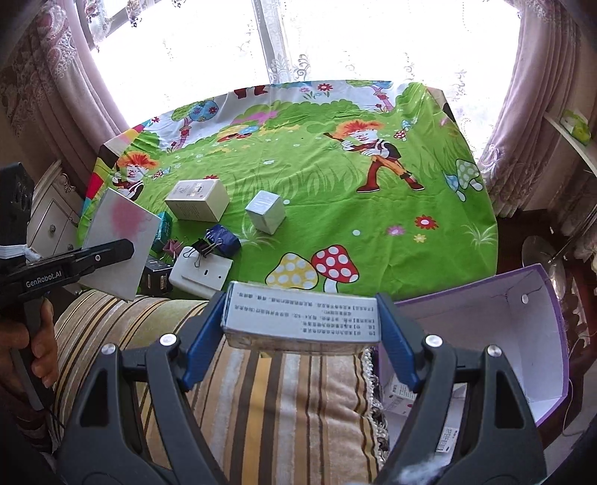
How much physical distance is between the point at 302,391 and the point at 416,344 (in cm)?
10.8

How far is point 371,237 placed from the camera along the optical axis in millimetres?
301

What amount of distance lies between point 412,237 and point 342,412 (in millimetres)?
237

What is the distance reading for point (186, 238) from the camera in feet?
1.134

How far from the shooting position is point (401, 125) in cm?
44.9

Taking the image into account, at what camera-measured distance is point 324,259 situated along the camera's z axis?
0.292m

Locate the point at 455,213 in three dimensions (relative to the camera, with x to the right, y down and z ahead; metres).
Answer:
(0.234, -0.027, 0.294)

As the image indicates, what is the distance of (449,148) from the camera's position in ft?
1.085

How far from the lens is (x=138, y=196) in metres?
0.459

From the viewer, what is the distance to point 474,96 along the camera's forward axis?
1.869ft

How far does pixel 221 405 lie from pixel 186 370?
0.094 meters

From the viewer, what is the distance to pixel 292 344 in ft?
0.302

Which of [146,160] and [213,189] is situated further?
[146,160]

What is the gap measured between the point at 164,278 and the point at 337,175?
1.044ft

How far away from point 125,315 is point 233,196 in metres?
0.264

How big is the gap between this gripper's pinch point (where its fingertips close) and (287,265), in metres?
0.165

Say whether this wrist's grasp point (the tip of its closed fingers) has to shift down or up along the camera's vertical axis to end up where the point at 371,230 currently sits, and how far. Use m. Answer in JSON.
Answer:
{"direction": "up", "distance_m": 0.039}

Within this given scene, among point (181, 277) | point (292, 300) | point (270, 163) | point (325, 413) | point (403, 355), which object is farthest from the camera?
point (270, 163)

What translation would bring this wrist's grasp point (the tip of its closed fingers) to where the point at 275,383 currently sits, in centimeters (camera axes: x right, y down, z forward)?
(-2.1, 7.5, 1.2)

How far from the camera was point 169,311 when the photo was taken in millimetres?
212

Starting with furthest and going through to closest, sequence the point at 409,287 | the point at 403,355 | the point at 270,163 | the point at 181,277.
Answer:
the point at 270,163
the point at 181,277
the point at 409,287
the point at 403,355

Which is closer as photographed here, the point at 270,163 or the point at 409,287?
the point at 409,287

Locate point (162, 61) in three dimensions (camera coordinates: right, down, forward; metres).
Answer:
(-0.481, -0.586, 0.514)

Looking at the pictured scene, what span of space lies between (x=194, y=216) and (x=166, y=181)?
19.9 centimetres

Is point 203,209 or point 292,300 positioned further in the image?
point 203,209

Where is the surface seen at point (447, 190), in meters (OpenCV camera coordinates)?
(0.238, -0.068, 0.318)

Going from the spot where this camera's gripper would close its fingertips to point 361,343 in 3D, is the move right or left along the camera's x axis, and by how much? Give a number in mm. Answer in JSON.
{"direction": "right", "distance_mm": 26}
